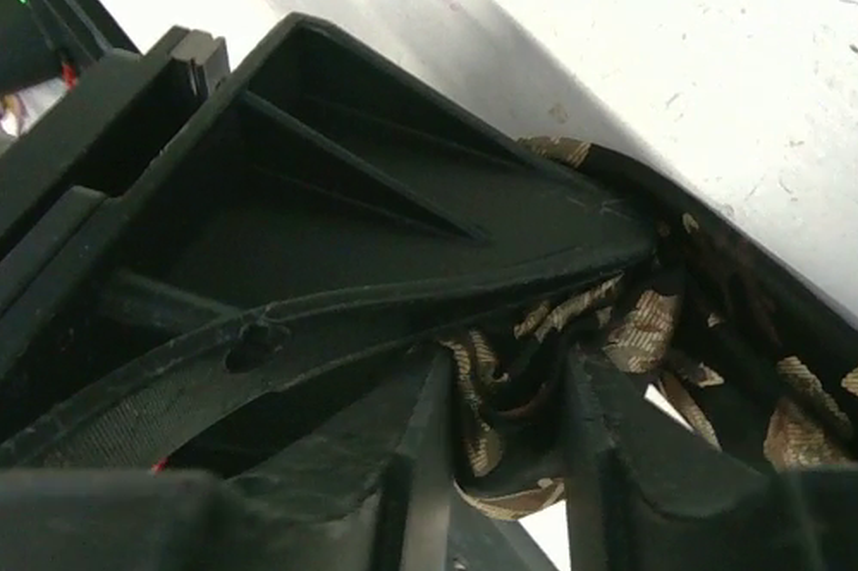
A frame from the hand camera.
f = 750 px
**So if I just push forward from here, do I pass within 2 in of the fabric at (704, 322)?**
yes

